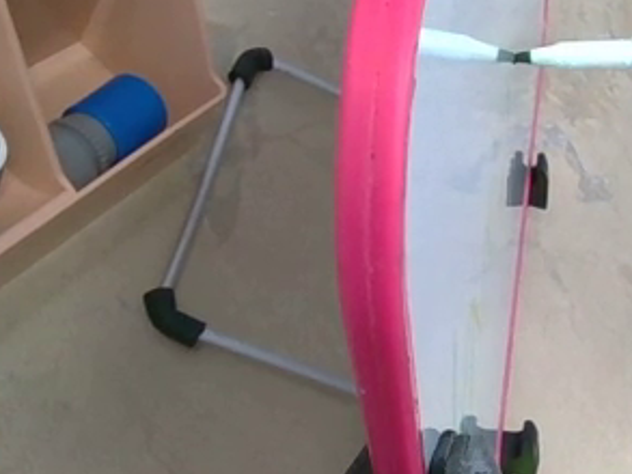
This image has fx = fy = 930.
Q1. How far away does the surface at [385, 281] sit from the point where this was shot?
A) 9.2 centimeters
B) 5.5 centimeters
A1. A)

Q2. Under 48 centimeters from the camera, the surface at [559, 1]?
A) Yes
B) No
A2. B)

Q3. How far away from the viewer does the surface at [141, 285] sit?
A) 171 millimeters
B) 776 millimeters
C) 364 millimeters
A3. C)

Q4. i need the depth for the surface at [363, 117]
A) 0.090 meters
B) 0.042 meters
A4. A)

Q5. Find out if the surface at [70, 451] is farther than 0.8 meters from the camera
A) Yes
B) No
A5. B)

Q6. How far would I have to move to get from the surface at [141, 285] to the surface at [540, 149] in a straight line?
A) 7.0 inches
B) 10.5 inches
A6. B)

